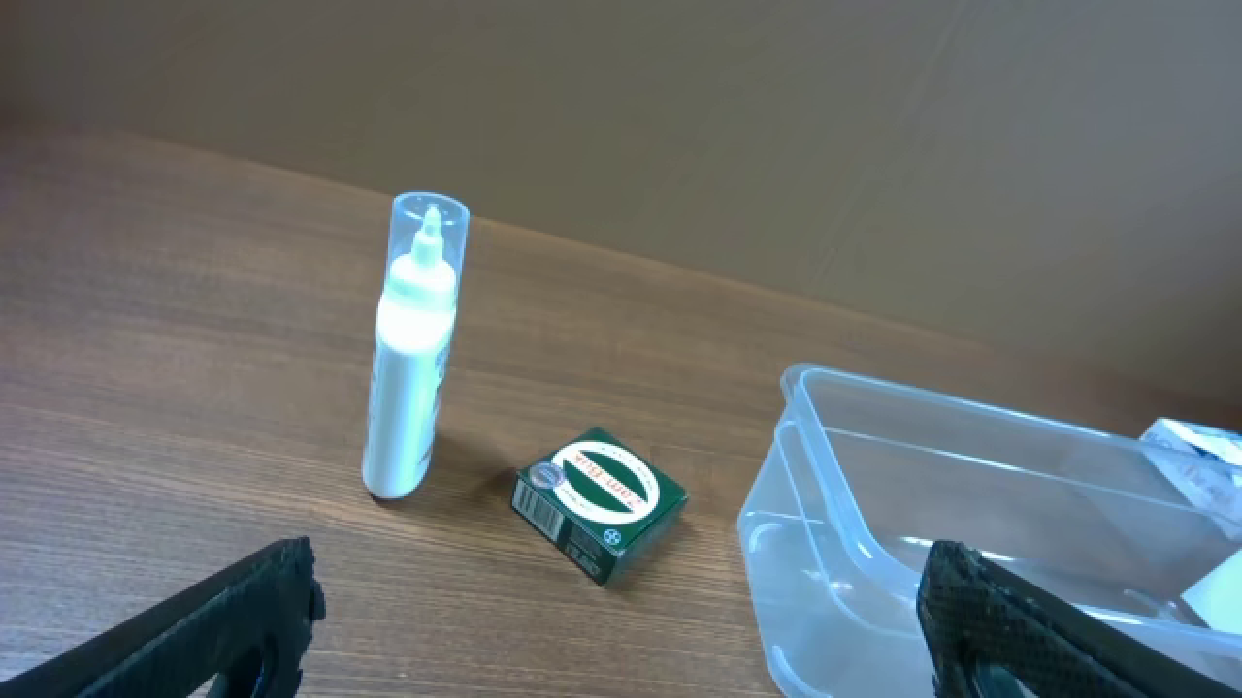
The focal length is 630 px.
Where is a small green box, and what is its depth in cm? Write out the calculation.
Pixel: (596, 501)
Edge pixels: (548, 455), (650, 545)
Span in the image = sqrt((650 - 548)**2 + (545 - 455)**2) = 136 px
Actual span ~ 6.6 cm
Distance from the camera = focal length * actual span / span in the image = 630 * 6.6 / 136 = 30.6 cm
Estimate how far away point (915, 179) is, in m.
0.587
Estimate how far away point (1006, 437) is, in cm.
33.6
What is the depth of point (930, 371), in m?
0.584
